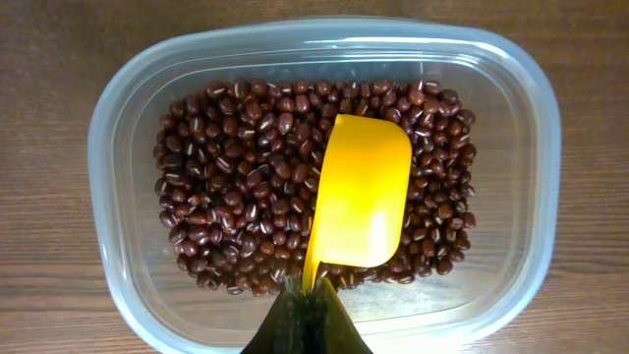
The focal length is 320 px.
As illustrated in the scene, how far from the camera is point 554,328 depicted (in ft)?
0.691

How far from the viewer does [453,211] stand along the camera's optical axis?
0.144 m

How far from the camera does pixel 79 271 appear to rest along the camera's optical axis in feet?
0.589

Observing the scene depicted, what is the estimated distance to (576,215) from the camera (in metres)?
0.201

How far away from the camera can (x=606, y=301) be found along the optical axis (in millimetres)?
211

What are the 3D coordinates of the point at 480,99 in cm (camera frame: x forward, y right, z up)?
(17.9, 9.5, 4.3)

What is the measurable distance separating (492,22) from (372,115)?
108 mm

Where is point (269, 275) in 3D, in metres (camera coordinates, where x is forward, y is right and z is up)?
(0.133, -0.018, -0.042)

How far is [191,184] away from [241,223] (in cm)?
2.5

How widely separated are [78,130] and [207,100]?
0.313 feet

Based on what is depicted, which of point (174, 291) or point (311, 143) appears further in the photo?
point (174, 291)

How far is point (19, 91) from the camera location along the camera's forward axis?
0.165m

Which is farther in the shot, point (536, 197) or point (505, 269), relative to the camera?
point (505, 269)

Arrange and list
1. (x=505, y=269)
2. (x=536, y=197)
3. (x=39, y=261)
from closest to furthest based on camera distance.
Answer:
(x=536, y=197) < (x=39, y=261) < (x=505, y=269)

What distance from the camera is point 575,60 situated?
0.613ft

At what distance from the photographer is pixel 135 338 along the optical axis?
0.615ft

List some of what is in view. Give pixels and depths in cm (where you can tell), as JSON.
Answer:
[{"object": "red-brown beans", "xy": [247, 177], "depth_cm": 12.5}, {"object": "yellow scoop", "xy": [359, 192]}, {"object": "clear tub", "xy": [129, 118]}]

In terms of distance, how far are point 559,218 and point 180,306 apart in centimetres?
24.0
